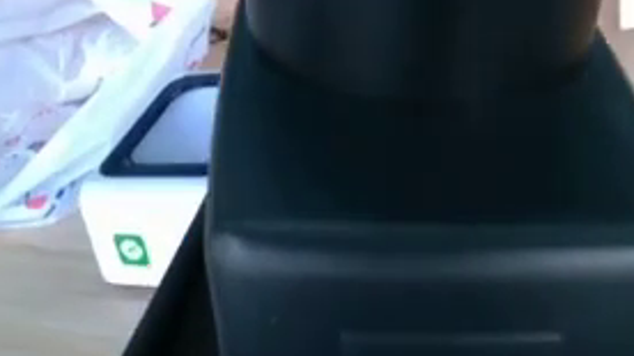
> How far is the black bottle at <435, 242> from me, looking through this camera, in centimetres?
5.5 cm
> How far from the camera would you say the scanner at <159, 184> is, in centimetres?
34.0 cm
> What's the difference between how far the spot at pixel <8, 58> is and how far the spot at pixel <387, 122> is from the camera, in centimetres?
60.9 cm
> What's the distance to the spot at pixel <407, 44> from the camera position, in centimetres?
6.2 cm
